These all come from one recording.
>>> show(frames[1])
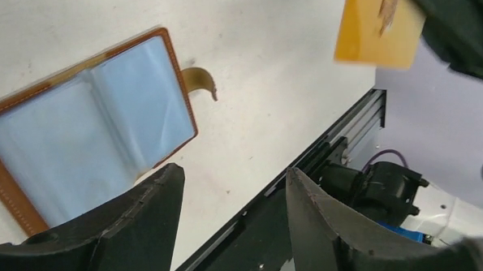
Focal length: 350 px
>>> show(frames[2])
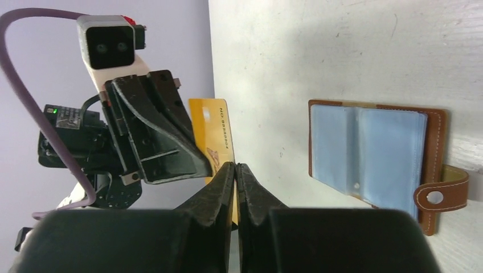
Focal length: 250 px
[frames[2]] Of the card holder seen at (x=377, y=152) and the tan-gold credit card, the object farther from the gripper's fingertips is the card holder.
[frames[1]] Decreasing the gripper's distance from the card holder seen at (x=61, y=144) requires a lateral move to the left.
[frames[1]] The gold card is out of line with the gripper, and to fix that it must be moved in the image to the left.
